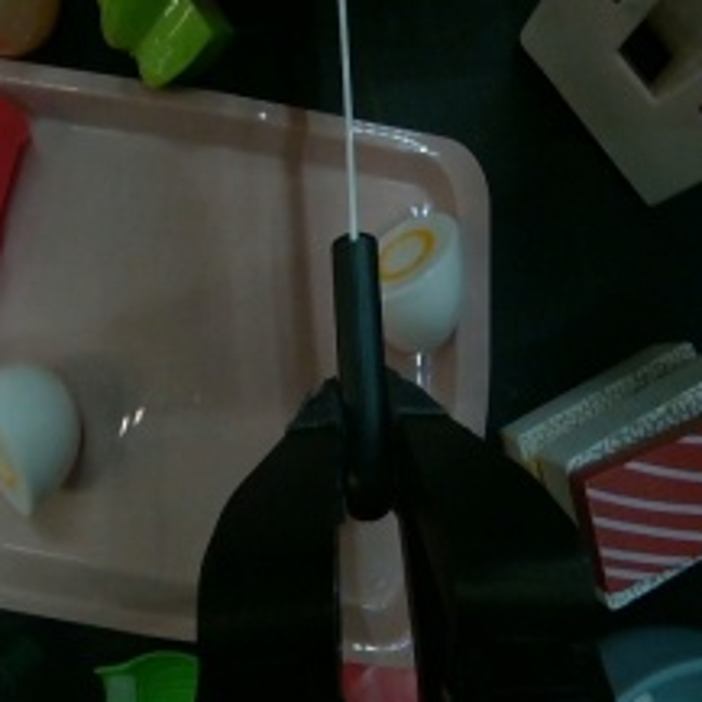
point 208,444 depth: 18.2 centimeters
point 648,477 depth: 13.7 centimeters
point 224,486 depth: 18.2 centimeters
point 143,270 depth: 18.1 centimeters
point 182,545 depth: 18.2 centimeters
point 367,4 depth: 18.0 centimeters
